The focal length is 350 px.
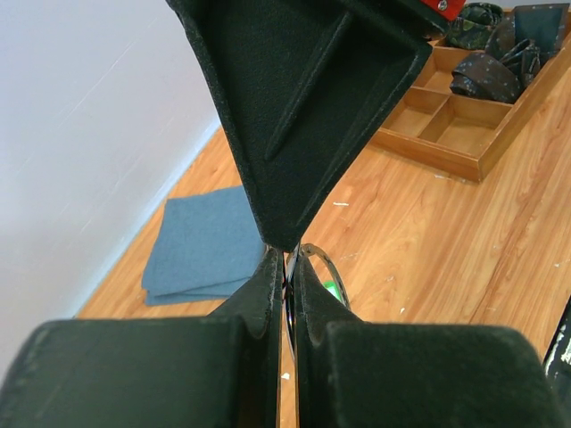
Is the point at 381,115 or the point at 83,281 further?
the point at 83,281

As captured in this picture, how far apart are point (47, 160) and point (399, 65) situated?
0.706 meters

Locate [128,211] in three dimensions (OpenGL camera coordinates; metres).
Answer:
(-0.351, 0.012, -0.752)

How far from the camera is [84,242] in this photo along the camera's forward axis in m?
0.705

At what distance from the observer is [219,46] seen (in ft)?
0.315

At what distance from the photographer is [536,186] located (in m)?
0.408

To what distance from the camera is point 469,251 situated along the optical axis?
407mm

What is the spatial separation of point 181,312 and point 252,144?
0.529 m

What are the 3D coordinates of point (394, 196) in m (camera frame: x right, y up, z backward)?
(0.147, 0.029, -0.494)

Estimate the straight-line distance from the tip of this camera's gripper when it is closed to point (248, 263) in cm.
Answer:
39.9

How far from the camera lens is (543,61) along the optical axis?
1.414ft

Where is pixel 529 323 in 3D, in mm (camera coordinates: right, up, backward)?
(238, -106, -344)

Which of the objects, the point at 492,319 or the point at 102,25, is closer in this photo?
the point at 492,319

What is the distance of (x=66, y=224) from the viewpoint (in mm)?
673

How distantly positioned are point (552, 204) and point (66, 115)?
0.757 m

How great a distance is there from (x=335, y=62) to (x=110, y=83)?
69.3cm

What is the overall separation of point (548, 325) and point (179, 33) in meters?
0.785

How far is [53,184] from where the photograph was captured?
63.8 cm

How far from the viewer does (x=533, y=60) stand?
1.363 feet

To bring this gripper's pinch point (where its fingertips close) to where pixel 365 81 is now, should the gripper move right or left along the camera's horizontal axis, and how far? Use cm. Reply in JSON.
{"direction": "right", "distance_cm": 2.3}

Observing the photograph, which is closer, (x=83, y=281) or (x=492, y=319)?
(x=492, y=319)

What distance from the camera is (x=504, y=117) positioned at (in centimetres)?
42.1

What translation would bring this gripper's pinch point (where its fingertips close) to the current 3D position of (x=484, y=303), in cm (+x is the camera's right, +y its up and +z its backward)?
(20.9, -7.5, -22.3)

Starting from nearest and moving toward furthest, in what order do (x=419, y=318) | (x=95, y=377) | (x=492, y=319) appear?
(x=95, y=377), (x=492, y=319), (x=419, y=318)

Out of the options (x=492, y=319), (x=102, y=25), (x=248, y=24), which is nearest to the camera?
(x=248, y=24)

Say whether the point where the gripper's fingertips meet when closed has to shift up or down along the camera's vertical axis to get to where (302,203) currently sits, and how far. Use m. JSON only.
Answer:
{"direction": "up", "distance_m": 0.023}

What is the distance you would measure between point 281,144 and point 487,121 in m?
0.462
